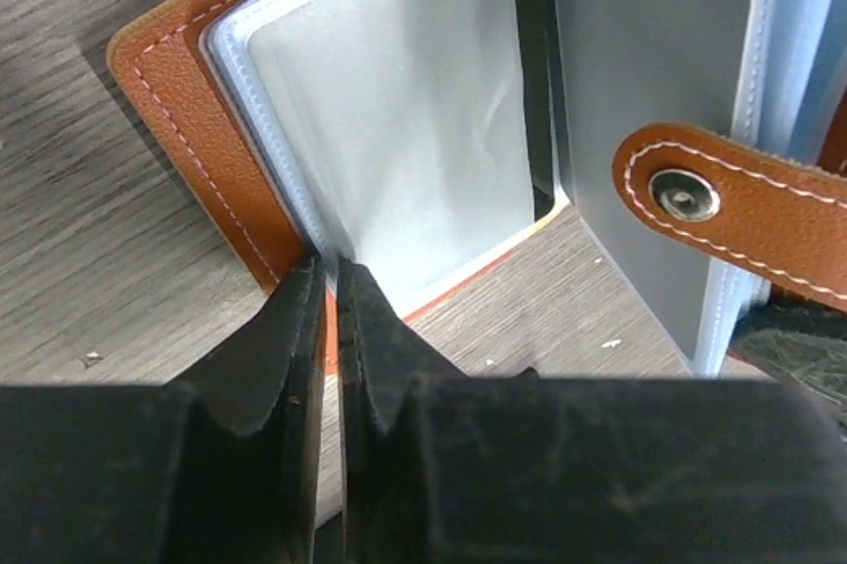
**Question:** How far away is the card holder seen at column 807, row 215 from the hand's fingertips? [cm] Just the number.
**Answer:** 8.8

